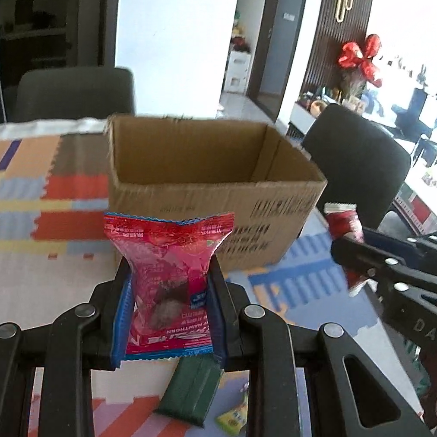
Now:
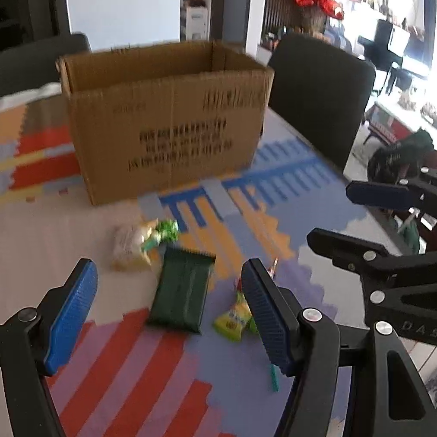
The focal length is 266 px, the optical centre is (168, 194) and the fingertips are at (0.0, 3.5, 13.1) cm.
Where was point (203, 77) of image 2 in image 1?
[259, 186]
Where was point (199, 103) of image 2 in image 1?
[249, 210]
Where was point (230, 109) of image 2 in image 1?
[276, 216]
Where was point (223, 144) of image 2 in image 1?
[260, 245]
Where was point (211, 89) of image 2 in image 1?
[264, 198]
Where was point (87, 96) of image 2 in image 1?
[136, 190]
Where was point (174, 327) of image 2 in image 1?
[180, 418]
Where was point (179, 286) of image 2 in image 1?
[192, 381]
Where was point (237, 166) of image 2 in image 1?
[267, 263]
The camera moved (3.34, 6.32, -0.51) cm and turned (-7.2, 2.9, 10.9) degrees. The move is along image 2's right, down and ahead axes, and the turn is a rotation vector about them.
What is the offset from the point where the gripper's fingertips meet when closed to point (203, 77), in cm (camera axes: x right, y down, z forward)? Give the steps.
Match in image 1: (259, 186)
Lens distortion: too large to triangulate
Depth by eye: about 24.0 cm
Right of the camera: about 3.4 cm
Down from the camera: about -11.4 cm
From the fingertips = (right, down, depth) - fingertips = (3.4, -11.4, 24.0) - (0.0, 3.5, 13.1) = (3.4, -14.9, 10.9) cm
Would the fingertips close on that exact spot? no
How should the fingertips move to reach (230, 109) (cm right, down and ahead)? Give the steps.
Match in image 1: (276, 216)
Lens distortion: too large to triangulate
Depth by eye: about 27.8 cm
Right of the camera: about 6.8 cm
Down from the camera: about -9.5 cm
From the fingertips = (right, down, depth) - fingertips = (6.8, -9.5, 27.8) - (0.0, 3.5, 13.1) = (6.8, -13.0, 14.7) cm
Would the fingertips close on that exact spot? no
